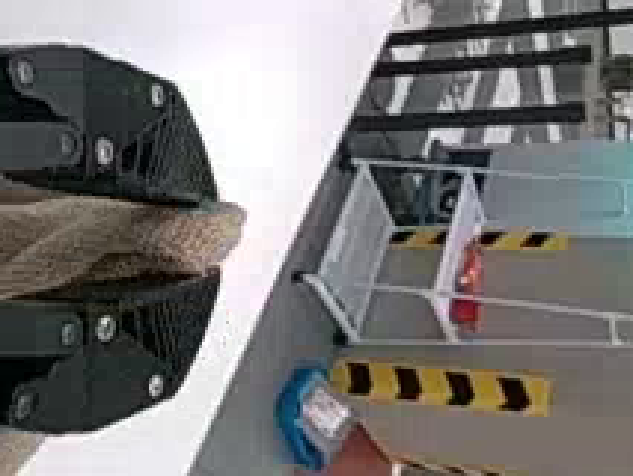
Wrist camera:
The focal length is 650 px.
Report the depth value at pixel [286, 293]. ~215.0 cm
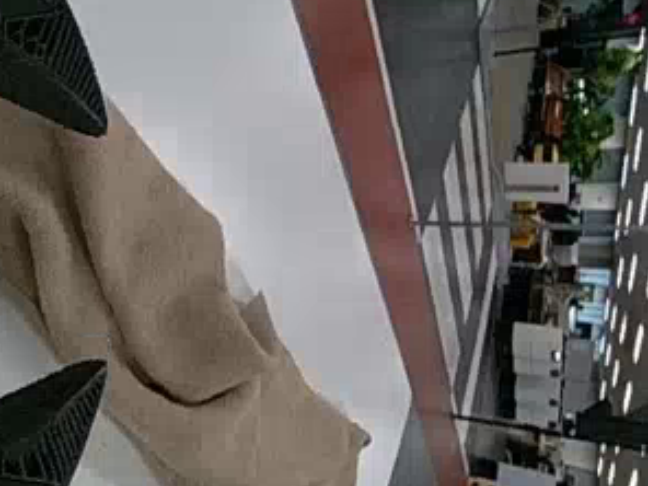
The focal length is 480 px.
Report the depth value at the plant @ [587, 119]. ~1003.5 cm
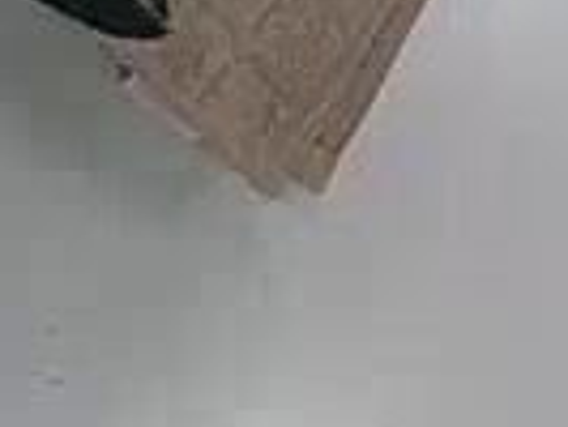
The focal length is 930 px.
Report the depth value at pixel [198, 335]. ~30.4 cm
